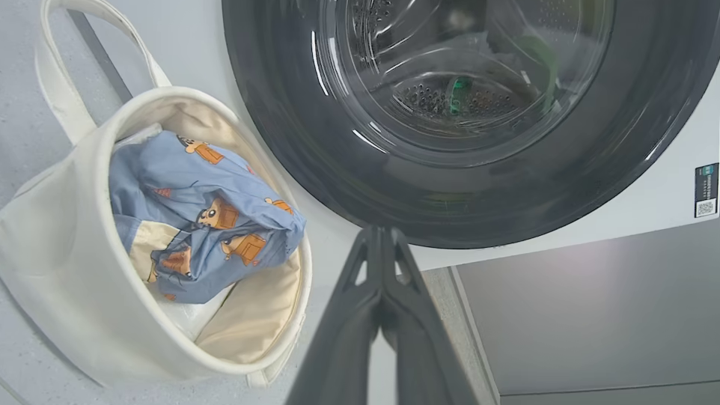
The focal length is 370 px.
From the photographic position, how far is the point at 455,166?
1.399 feet

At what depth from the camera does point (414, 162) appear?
446 mm

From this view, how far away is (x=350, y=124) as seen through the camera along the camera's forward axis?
1.467 feet

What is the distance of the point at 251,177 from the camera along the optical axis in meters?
0.39

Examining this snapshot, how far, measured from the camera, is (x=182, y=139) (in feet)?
1.20

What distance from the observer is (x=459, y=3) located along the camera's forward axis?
38.8 cm

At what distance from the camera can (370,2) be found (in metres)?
0.41

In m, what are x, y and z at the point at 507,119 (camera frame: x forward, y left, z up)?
(0.403, -0.167, 0.094)

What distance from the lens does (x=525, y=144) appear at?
0.39 meters

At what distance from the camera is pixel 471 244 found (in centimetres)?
43.6

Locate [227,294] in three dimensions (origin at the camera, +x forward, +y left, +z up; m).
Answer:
(0.510, 0.178, -0.124)
